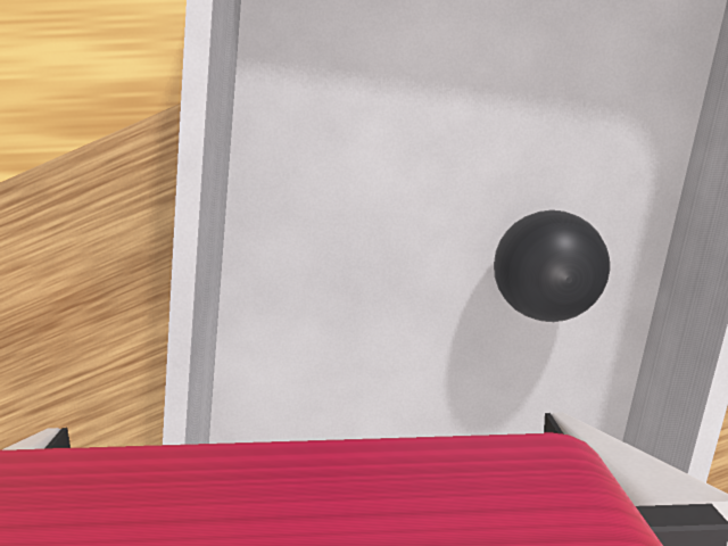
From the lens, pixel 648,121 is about 22.4cm away.
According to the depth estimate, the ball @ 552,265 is 19.8cm from the camera.
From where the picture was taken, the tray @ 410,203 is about 22.9cm away.
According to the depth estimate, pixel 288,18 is 21.3cm from the camera.
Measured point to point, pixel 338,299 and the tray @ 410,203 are 4.4cm apart.
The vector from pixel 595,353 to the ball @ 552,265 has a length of 6.4cm.
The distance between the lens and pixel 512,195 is 22.9cm.
